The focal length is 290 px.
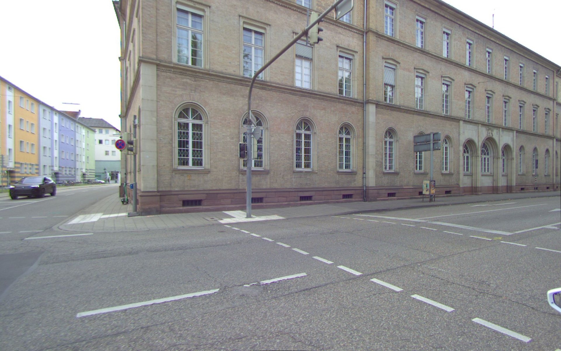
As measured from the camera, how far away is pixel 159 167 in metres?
11.8

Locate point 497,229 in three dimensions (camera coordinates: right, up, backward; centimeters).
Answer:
(619, -144, -830)

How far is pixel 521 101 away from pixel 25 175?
59.9 m

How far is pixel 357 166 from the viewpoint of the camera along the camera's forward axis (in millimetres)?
17659

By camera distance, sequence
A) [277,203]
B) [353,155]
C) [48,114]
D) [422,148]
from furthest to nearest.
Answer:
1. [48,114]
2. [422,148]
3. [353,155]
4. [277,203]

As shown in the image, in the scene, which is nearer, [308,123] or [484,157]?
[308,123]

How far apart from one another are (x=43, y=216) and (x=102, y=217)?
2.76m

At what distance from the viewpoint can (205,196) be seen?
12688 millimetres

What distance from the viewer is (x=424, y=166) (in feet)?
68.1

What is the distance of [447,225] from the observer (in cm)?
909

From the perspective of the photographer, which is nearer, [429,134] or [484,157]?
[429,134]

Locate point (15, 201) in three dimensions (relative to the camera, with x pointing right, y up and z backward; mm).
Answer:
(-17169, -1460, -18502)

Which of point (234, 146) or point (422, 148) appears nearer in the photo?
point (234, 146)

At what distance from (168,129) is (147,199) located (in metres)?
2.87

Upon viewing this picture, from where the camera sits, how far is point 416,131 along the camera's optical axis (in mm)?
20476

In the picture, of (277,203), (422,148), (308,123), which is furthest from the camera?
(422,148)

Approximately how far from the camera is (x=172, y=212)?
11923 mm

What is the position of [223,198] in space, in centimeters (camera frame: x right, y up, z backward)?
(-269, -92, -1317)

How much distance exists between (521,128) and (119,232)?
35827mm

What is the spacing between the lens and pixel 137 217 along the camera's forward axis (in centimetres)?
1079

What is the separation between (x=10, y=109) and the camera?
115ft

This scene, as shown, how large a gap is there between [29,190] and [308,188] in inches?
812

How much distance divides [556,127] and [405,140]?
2945cm
